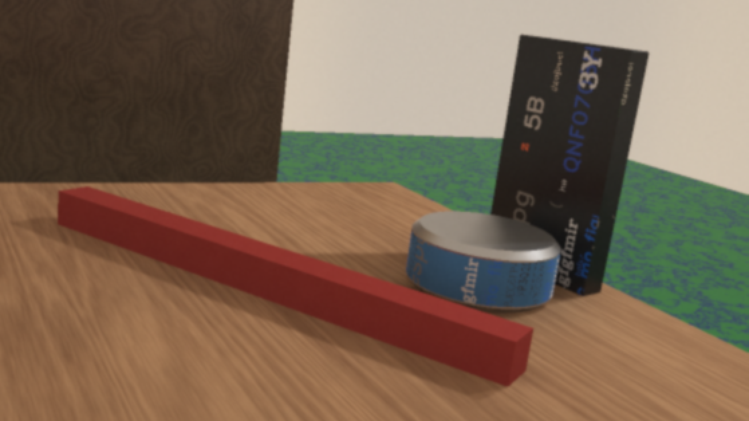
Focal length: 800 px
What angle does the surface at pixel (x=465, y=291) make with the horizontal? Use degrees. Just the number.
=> 90
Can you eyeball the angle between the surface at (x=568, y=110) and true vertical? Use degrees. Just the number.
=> 0
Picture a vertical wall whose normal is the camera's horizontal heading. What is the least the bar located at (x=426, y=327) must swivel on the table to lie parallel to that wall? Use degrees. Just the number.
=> 31
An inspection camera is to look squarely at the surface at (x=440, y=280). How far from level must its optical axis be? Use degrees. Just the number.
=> 0
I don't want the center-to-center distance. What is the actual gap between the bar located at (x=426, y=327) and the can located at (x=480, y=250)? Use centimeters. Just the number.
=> 4.5
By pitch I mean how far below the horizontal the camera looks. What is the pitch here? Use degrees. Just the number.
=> 14
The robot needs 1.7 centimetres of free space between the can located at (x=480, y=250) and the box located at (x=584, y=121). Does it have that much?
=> nope
